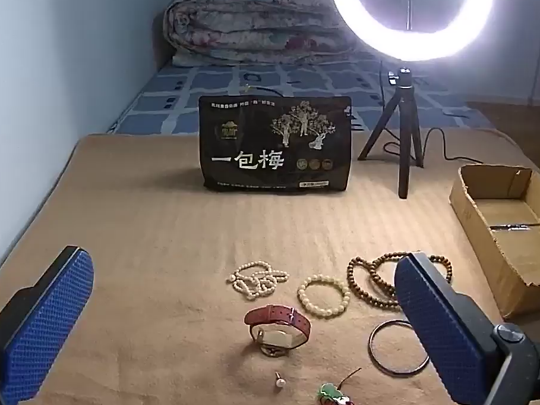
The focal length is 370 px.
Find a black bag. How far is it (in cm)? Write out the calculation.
Position in the image: (273, 144)
Endpoints: (199, 142), (350, 142)
Size in pixels = 350 - 199 = 151 px
True size ≈ 23.3 cm
Depth = focal length · true size / size in pixels = 370 · 23.3 / 151 = 57.1 cm
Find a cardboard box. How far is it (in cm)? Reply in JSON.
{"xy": [530, 244], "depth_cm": 40.2}
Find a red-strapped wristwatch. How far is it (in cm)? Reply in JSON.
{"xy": [263, 322], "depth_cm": 31.0}
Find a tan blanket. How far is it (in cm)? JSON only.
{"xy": [157, 361], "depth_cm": 31.5}
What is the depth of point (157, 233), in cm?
49.4
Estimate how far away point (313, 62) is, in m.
1.31
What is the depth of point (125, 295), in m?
0.39
